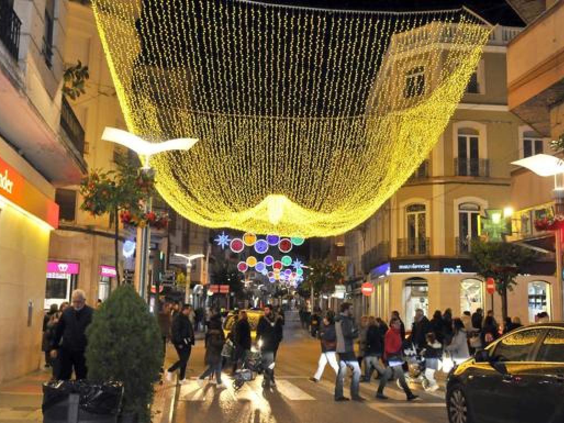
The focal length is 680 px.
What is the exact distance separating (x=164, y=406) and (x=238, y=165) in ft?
42.7

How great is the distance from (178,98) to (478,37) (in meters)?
15.7

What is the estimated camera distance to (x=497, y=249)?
2597 centimetres

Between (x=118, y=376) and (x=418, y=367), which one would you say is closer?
(x=118, y=376)

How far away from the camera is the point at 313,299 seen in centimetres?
7006

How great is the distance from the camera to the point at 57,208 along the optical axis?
17362 millimetres

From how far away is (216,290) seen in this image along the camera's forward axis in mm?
47127

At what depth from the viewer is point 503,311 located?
23216 millimetres

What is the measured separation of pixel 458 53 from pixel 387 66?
364cm

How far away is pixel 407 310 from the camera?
1535 inches

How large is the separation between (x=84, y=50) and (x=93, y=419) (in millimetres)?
25007

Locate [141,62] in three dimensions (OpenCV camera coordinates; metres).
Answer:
(-7.50, -7.95, 36.38)

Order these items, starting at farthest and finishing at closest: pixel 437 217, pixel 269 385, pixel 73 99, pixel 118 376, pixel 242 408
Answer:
pixel 437 217, pixel 73 99, pixel 269 385, pixel 242 408, pixel 118 376

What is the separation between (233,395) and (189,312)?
352cm

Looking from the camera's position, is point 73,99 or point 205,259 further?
point 205,259

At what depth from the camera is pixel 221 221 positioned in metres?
26.4

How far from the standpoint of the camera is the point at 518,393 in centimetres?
773

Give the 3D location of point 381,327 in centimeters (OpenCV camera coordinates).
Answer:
(238, 277, 1625)

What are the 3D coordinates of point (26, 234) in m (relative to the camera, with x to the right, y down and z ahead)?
(-5.71, 0.51, 15.24)

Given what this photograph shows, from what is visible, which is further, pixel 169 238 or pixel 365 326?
pixel 169 238

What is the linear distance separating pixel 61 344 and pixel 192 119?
14.8 meters

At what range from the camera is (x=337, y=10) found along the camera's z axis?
49.6 feet

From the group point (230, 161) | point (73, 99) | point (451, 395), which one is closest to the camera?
point (451, 395)
